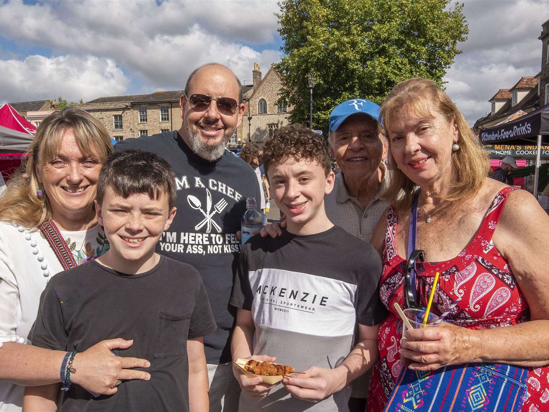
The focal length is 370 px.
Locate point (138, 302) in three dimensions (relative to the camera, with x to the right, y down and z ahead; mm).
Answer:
(-643, 459, 1752)

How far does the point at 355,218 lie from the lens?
2665 millimetres

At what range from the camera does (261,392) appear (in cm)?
177

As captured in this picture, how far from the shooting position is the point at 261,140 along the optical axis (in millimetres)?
42098

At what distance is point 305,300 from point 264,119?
139 feet

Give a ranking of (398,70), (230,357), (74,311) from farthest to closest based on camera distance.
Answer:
(398,70) > (230,357) > (74,311)

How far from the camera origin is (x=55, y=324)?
1.62 meters

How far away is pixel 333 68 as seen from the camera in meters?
23.5

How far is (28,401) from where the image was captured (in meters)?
1.62

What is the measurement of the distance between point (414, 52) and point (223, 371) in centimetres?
2540

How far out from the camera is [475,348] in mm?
1615

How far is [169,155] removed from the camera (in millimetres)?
2467

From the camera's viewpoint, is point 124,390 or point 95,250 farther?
point 95,250

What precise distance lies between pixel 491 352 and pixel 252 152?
8.49 meters

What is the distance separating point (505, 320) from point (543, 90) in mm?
33852

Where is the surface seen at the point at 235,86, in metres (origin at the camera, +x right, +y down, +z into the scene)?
(-0.27, -0.83, 2.56)

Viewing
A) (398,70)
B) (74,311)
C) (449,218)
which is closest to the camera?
(74,311)

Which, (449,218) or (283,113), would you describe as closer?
(449,218)

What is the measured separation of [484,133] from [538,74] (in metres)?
27.8

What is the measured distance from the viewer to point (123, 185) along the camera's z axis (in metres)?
1.80

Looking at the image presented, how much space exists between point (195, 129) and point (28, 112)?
2070 inches

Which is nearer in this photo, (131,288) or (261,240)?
(131,288)

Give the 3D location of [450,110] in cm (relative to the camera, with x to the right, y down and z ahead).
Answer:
(96, -52, 198)
